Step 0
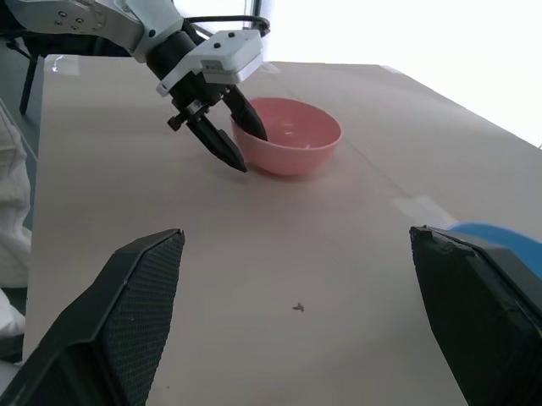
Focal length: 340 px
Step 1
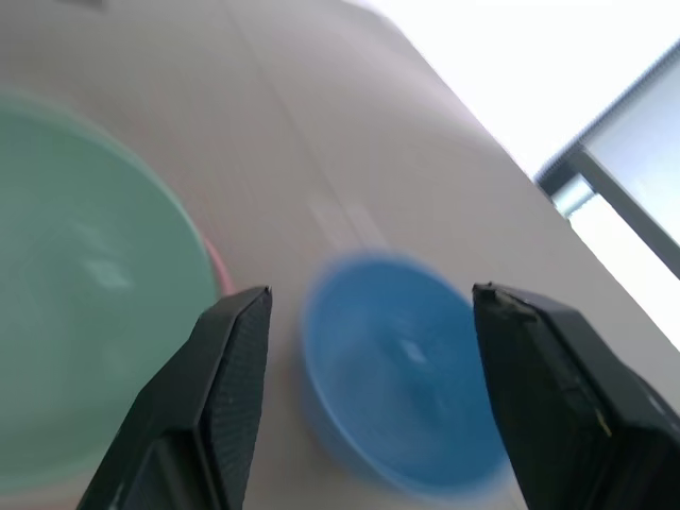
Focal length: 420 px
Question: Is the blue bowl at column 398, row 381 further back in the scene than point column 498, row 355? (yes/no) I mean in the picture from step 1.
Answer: Yes

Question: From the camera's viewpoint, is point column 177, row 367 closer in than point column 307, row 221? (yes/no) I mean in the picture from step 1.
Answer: Yes

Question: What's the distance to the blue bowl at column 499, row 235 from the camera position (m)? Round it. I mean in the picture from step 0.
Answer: 0.27 m

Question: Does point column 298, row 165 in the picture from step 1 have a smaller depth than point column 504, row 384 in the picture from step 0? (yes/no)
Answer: No

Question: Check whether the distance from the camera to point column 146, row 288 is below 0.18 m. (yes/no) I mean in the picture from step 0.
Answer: Yes

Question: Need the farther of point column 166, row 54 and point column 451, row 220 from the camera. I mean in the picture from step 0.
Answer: Point column 451, row 220

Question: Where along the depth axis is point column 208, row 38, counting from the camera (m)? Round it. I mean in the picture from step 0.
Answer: 0.29 m

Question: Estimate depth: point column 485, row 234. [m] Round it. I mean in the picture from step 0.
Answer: 0.27 m

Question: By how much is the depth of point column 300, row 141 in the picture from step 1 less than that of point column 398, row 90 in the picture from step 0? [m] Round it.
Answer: 0.37 m

